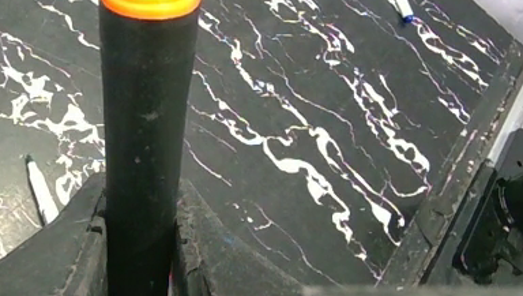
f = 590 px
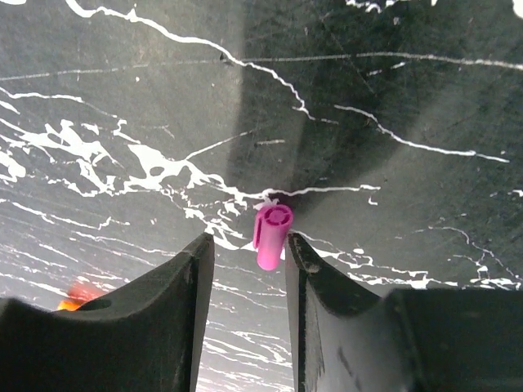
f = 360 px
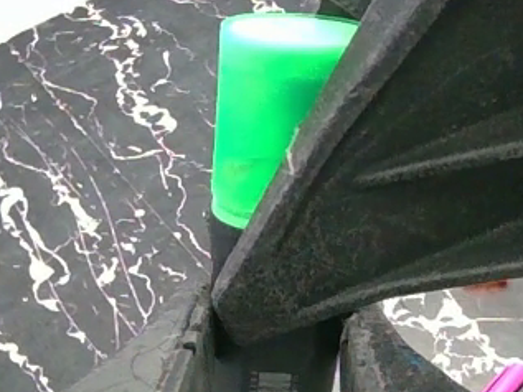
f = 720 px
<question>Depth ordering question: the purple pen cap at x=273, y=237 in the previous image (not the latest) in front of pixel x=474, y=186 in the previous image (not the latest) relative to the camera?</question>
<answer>No</answer>
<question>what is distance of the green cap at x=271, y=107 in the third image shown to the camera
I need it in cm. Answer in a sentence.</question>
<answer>The green cap at x=271, y=107 in the third image shown has a depth from the camera of 11.3 cm.</answer>
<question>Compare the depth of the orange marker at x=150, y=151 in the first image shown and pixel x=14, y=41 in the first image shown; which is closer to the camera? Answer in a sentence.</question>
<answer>Out of the orange marker at x=150, y=151 in the first image shown and pixel x=14, y=41 in the first image shown, closest to the camera is the orange marker at x=150, y=151 in the first image shown.</answer>
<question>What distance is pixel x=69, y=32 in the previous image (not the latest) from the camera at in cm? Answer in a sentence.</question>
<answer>The distance from the camera to pixel x=69, y=32 in the previous image (not the latest) is 10.6 cm.</answer>
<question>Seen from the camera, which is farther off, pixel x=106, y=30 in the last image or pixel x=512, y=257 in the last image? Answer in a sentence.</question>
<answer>For pixel x=106, y=30 in the last image versus pixel x=512, y=257 in the last image, the deeper object is pixel x=106, y=30 in the last image.</answer>
